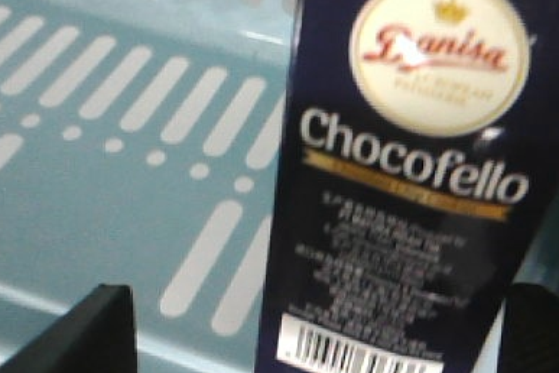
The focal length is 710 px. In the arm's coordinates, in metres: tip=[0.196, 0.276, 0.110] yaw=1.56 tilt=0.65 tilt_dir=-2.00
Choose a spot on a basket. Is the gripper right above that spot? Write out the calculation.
Basket: at (74, 168)
Spot straight below the gripper: (334, 333)
Gap right in the picture: about -0.154 m
Gap up in the picture: about 0.009 m
Picture right, in the arm's axes = (cos(yaw), sin(yaw)) = (cos(1.56), sin(1.56)) = (0.011, 1.000)
Picture up, in the arm's axes = (-sin(yaw), cos(yaw)) = (-1.000, 0.011)
Move = gap right * picture right + gap up * picture up = -0.154 * (0.011, 1.000) + 0.009 * (-1.000, 0.011) = (-0.011, -0.154) m
New position = tip + move = (0.196, 0.276) + (-0.011, -0.154) = (0.185, 0.122) m
Distance to move = sqrt((-0.011)^2 + (-0.154)^2) = 0.154 m
Lined up (within 0.02 m)? 0.154 >= 0.02, so no
